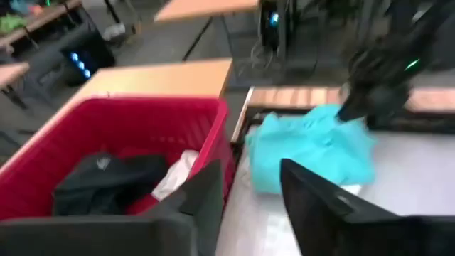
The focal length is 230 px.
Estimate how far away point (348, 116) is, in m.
0.423
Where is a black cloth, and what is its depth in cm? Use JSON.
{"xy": [108, 181], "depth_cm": 51.7}
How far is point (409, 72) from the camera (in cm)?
34.1
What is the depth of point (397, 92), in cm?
35.6
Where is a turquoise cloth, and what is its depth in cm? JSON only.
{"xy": [329, 145], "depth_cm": 52.1}
